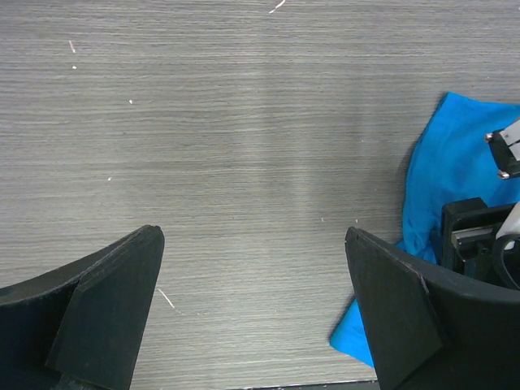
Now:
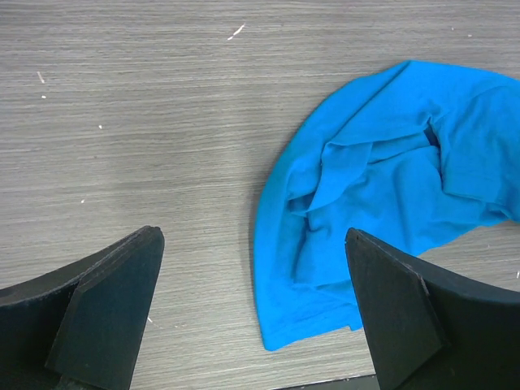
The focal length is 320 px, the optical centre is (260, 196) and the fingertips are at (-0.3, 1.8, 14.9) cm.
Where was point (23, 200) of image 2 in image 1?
[50, 174]
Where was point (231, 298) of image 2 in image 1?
[256, 289]
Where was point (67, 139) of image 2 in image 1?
[96, 113]
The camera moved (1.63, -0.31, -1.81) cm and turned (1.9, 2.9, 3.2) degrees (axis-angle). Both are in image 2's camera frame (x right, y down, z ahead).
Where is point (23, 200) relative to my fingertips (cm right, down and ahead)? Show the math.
Same point in image 1: (50, 174)
Lens distortion: small
Without the rotation = (50, 174) rotated by (-1.9, -2.9, -3.2) degrees = (26, 197)
Disparity in x = 26 - 23 = 3 px, too small to triangulate
Estimated depth ≈ 29.4 cm
Right of the camera ≈ -22.1 cm
Down from the camera ≈ 0.3 cm
Offset = (right, down, depth) - fingertips = (-22.1, 0.3, 29.4) - (-0.3, 1.8, 14.9) = (-21.8, -1.5, 14.5) cm
Between the fingers? no
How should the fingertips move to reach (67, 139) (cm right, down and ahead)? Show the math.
Same point in image 1: (96, 113)
Lens distortion: small
Without the rotation = (96, 113) rotated by (-1.9, -2.9, -3.2) degrees = (72, 132)
Disparity in y = 132 - 139 = -7 px, too small to triangulate
Estimated depth ≈ 29.6 cm
Right of the camera ≈ -18.1 cm
Down from the camera ≈ -5.4 cm
Offset = (right, down, depth) - fingertips = (-18.1, -5.4, 29.6) - (-0.3, 1.8, 14.9) = (-17.8, -7.2, 14.7) cm
Between the fingers? no
